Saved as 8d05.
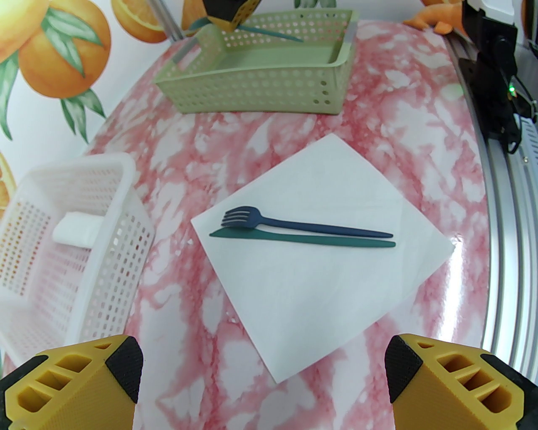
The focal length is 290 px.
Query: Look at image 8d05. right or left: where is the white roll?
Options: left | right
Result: left
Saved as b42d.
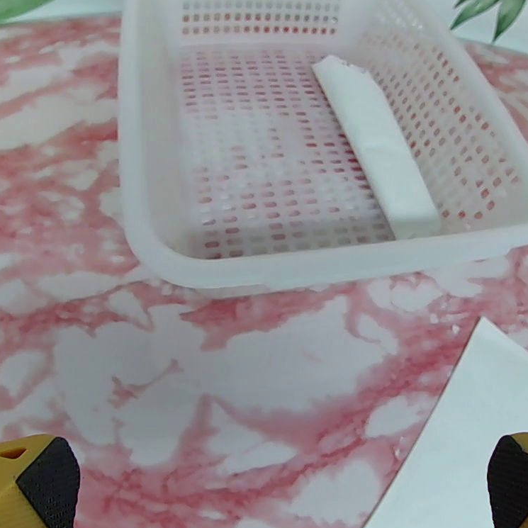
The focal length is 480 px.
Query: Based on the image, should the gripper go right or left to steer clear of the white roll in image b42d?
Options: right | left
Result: left
